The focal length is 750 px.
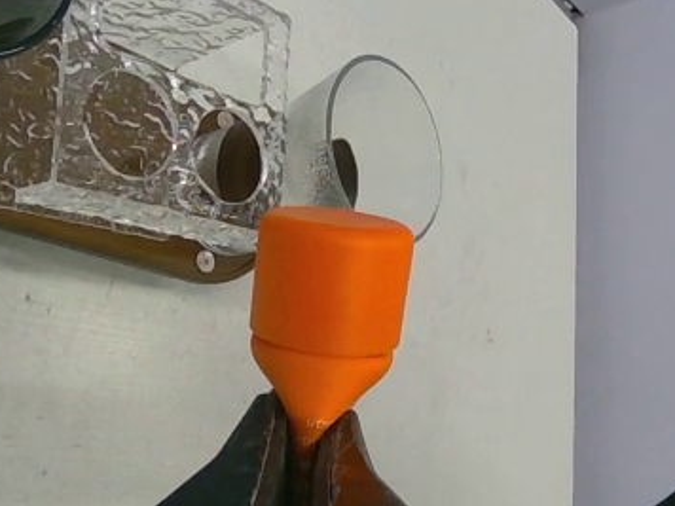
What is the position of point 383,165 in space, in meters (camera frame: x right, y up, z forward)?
(0.023, 0.042, 0.370)

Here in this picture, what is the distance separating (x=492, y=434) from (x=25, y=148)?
48.7 cm

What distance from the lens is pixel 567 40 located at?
0.857 m

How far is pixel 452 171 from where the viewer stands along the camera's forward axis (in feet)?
2.079

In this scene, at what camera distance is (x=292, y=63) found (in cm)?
49.6

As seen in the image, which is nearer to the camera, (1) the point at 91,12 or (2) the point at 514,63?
(1) the point at 91,12

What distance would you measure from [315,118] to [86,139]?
0.093 metres

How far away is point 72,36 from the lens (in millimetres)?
249

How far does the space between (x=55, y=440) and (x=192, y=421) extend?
0.080m

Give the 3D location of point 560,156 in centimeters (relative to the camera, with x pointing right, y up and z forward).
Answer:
(23.7, 10.1, 80.8)

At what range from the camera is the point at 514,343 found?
26.99 inches

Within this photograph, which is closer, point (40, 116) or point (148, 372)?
point (40, 116)

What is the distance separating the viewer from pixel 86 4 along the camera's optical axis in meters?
0.254

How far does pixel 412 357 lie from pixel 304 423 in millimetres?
441

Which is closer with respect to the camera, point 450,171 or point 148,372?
point 148,372

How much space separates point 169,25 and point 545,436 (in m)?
0.554

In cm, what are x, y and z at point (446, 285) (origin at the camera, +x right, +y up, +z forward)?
(8.8, -2.7, 60.7)

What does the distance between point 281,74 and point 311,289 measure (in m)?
0.218

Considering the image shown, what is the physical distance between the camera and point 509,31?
74.4cm

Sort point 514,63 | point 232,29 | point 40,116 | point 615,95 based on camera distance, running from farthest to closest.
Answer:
point 615,95 > point 514,63 > point 232,29 > point 40,116

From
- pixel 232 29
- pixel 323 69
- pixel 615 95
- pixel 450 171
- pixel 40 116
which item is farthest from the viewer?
pixel 615 95

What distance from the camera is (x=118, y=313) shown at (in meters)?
0.371

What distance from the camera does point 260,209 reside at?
0.307 metres
